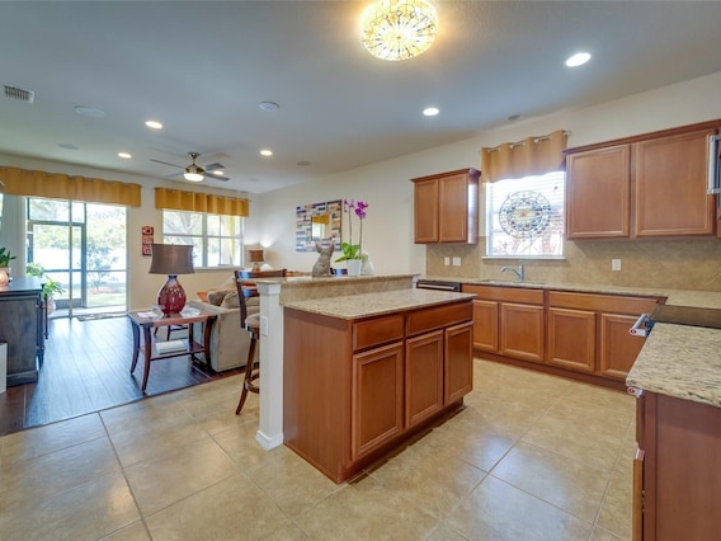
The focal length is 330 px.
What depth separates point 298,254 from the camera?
7375 mm

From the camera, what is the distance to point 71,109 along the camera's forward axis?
363 cm

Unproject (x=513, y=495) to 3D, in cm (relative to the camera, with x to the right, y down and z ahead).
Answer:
(79, 116, 169)

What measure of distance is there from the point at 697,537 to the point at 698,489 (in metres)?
0.12

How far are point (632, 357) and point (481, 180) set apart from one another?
2.48m

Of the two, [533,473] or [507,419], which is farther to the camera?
[507,419]

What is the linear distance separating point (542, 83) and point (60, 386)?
5264mm

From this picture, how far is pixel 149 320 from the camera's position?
2.89 meters

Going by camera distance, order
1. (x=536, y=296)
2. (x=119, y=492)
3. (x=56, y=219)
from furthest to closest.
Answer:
1. (x=56, y=219)
2. (x=536, y=296)
3. (x=119, y=492)

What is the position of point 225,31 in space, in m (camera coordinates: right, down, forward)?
(-0.99, -1.75, 2.37)

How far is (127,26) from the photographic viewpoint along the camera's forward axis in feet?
7.57

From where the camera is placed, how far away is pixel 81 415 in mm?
2438

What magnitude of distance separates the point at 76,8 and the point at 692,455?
146 inches

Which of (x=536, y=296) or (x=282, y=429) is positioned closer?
(x=282, y=429)

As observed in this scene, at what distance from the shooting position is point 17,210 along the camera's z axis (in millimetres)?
5524

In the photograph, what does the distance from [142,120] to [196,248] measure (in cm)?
410

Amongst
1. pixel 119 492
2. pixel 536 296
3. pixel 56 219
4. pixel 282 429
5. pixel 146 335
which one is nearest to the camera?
pixel 119 492

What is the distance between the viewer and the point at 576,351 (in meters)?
3.16

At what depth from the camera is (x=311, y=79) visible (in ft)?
9.91

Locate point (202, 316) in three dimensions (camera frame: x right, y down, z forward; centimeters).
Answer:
(-153, 45, 314)

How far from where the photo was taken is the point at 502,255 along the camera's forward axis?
4199 mm

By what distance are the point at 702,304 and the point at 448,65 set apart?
8.46 ft

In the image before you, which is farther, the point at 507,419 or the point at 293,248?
the point at 293,248
